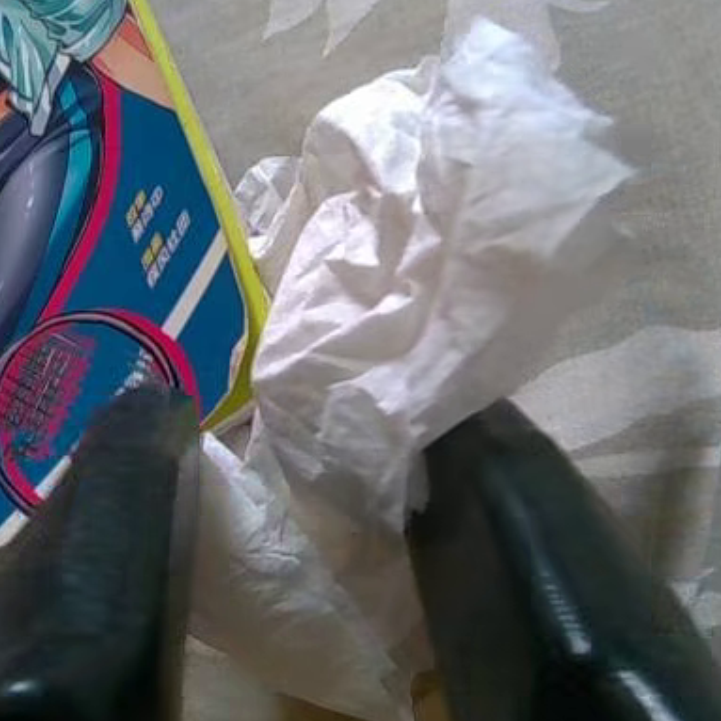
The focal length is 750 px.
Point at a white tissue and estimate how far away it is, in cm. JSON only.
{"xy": [430, 241], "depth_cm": 8.2}
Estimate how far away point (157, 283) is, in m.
0.141
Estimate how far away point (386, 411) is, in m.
0.081
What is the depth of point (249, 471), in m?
0.113
